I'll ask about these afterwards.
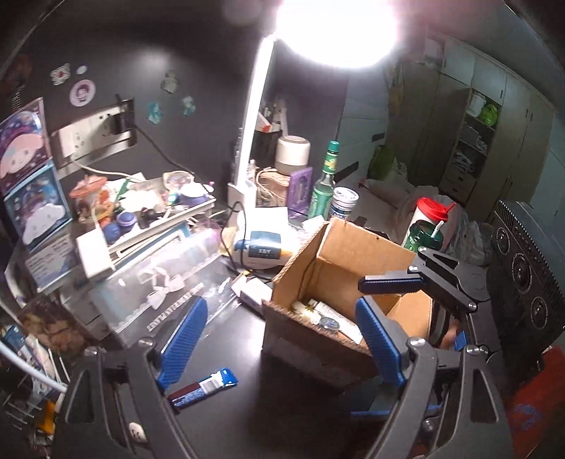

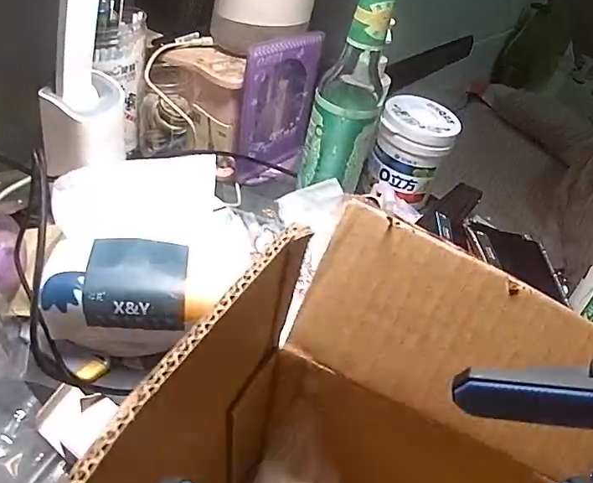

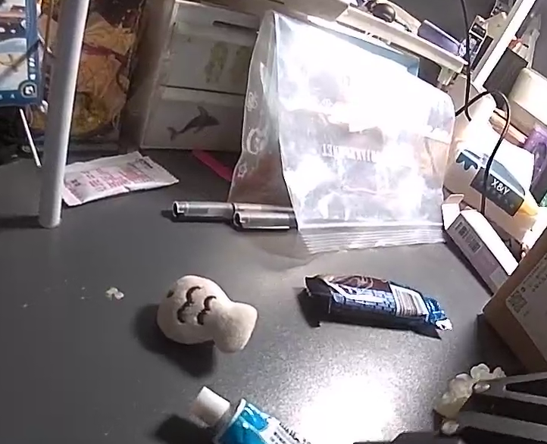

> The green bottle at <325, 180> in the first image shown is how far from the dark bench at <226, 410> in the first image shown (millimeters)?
491
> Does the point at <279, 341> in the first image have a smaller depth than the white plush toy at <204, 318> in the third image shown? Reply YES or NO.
NO.
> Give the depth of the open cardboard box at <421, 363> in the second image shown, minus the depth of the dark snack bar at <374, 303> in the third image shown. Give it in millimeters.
-82
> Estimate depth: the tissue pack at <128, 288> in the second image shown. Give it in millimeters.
291
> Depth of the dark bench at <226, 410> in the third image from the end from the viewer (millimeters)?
236
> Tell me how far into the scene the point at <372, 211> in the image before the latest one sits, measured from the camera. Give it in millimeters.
208
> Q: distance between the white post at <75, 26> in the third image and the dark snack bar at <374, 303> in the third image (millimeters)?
228
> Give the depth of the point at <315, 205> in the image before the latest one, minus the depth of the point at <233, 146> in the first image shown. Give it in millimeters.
-144
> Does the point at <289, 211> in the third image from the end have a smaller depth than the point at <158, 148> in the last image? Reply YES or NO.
NO.
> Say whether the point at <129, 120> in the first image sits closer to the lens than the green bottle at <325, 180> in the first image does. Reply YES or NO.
YES.
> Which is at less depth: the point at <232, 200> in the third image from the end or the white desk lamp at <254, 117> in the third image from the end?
white desk lamp at <254, 117> in the third image from the end
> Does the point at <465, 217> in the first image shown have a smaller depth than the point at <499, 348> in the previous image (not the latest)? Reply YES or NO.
NO.
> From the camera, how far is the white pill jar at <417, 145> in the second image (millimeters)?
448
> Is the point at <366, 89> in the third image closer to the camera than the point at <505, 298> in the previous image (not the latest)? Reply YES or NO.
NO.
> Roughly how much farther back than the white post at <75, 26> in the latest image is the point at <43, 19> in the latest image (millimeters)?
71
